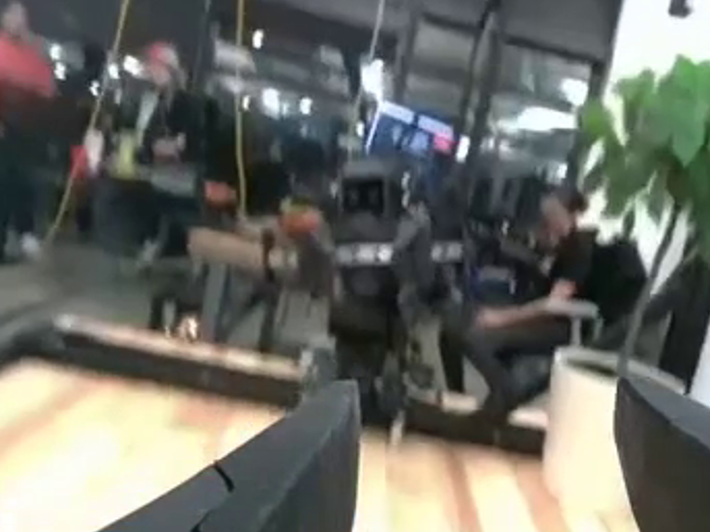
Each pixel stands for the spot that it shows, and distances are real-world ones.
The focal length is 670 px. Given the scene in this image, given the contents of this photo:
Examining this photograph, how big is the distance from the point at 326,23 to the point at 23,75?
6.258ft

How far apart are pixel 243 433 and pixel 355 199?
259mm

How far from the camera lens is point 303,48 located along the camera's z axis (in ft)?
14.722

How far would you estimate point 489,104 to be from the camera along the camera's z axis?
457.5cm

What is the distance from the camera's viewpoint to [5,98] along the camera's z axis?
174.72 inches

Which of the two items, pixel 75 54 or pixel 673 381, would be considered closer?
pixel 673 381

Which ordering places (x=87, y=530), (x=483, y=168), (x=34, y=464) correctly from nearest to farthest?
(x=87, y=530)
(x=34, y=464)
(x=483, y=168)

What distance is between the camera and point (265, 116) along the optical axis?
4485mm

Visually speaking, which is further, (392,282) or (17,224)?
(17,224)

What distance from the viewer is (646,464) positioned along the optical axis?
0.088 m

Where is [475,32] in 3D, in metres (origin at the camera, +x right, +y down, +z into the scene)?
(0.823, -1.582, 4.539)

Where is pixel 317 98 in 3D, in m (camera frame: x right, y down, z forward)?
(-0.229, -1.096, 4.496)

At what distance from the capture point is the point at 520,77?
4.597m

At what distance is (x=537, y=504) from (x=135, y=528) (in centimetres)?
64.5

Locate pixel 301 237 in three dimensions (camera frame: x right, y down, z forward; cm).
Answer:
(-4.6, -2.5, 60.8)

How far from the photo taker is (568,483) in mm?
650

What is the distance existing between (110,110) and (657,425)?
187.16 inches

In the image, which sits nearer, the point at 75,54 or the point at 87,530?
the point at 87,530

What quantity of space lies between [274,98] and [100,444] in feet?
13.407

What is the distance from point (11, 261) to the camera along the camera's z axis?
453.6 centimetres

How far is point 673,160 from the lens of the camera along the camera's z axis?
1.865ft

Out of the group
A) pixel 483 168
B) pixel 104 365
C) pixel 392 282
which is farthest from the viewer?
pixel 483 168

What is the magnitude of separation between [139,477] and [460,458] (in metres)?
0.335
